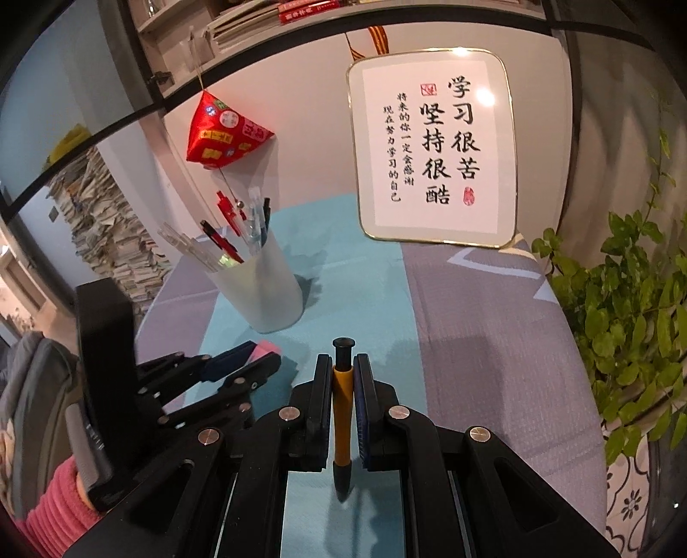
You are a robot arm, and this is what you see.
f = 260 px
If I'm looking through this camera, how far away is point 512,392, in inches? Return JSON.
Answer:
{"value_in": 6.5}
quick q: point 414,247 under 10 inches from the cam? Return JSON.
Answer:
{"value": false}
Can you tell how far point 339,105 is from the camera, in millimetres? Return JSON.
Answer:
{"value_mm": 474}
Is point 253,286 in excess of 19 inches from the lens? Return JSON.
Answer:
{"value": false}
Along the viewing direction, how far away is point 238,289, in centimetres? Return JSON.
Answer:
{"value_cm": 22.7}
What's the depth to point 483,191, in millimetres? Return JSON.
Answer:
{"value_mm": 245}
